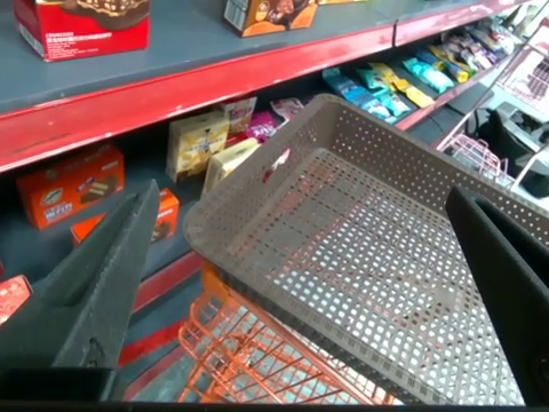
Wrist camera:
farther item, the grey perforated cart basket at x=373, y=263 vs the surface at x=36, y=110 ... The grey perforated cart basket at x=373, y=263.
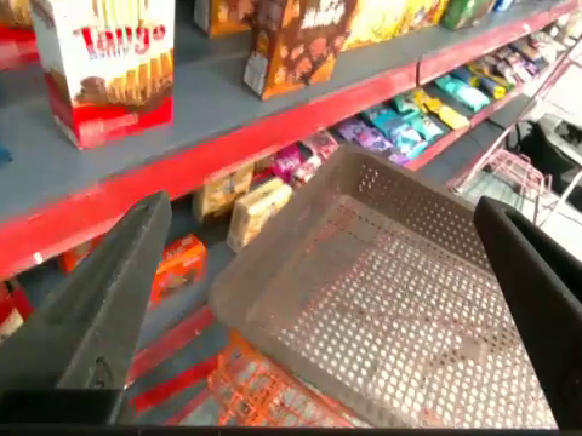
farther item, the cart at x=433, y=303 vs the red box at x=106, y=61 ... The cart.
